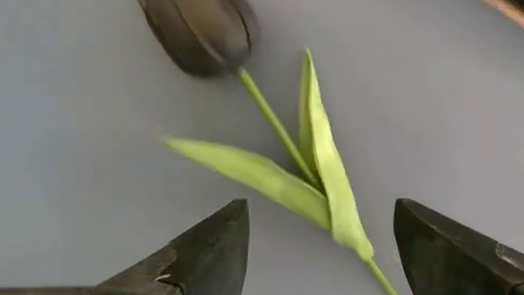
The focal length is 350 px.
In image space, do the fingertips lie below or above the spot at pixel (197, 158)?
below
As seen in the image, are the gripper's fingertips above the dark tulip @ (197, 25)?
no
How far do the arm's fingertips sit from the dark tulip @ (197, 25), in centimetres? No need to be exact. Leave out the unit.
7
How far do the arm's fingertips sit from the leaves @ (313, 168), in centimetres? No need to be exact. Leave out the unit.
5
